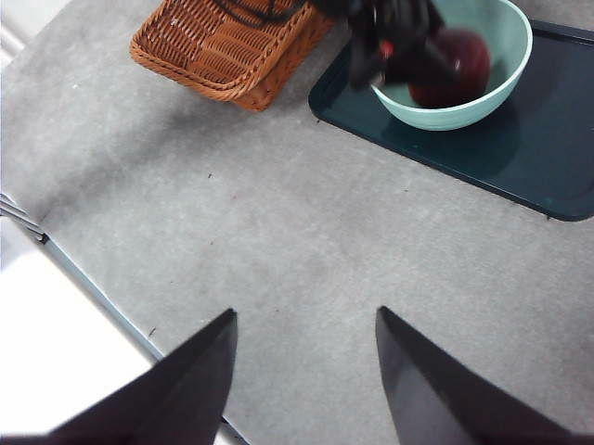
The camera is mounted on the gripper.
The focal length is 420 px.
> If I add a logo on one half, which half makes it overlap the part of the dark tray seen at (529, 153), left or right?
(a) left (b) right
b
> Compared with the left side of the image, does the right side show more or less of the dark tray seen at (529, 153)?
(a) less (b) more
b
